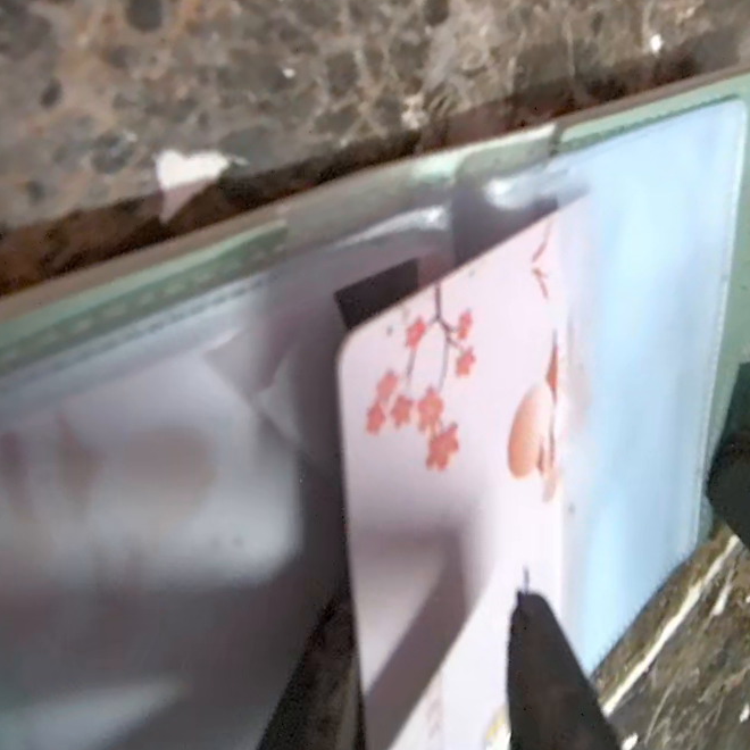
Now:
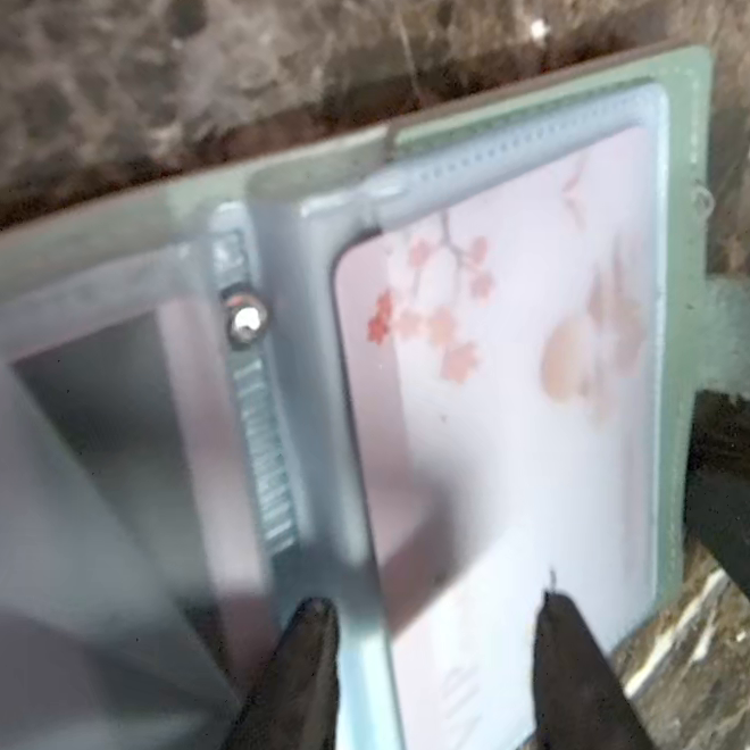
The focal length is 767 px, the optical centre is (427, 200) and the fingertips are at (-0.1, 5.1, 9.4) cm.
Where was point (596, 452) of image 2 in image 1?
[665, 412]
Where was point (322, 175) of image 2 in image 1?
[513, 160]
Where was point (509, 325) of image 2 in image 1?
[622, 295]
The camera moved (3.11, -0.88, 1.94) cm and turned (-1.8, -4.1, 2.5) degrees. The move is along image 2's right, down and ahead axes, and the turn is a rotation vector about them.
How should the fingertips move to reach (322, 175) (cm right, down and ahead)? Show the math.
In image 1: (513, 160)
Lens distortion: small
With the camera's turn undone = (513, 160) rotated by (1.8, 4.1, -2.5) degrees = (567, 130)
Disparity in x = 567 - 322 = 245 px
Pixels from centre = 567 - 427 = 140 px
Depth = (focal length * move right - pixels from centre * move ahead) / disparity = (767 * 3.11 - 140 * 1.94) / 245 = (2385.37 - 271.6) / 245 = 2113.77 / 245 = 8.6 cm
Right of the camera = (x - centre x) * depth / focal length = (322 - 427) * 8.6 / 767 = -1.2 cm
Down from the camera = (y - centre y) * depth / focal length = (175 - 200) * 8.6 / 767 = -0.3 cm
Offset = (right, down, depth) - fingertips = (-1.2, -0.3, 8.6) - (-0.1, 5.1, 9.4) = (-1.1, -5.4, -0.8) cm
If I closed now, would that point be between the fingertips? no
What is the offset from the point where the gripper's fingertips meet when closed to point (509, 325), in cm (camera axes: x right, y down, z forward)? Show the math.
In image 1: (622, 295)
Lens distortion: small
With the camera's turn undone = (622, 295) rotated by (1.8, 4.1, -2.5) degrees = (684, 262)
Disparity in x = 684 - 509 = 175 px
Pixels from centre = 684 - 427 = 257 px
Depth = (focal length * move right - pixels from centre * move ahead) / disparity = (767 * 3.11 - 257 * 1.94) / 175 = (2385.37 - 498.58) / 175 = 1886.79 / 175 = 10.8 cm
Right of the camera ~ 1.2 cm
Down from the camera ~ 1.6 cm
Offset = (right, down, depth) - fingertips = (1.2, 1.6, 10.8) - (-0.1, 5.1, 9.4) = (1.3, -3.5, 1.4) cm
If I closed now, would that point be between the fingertips? no
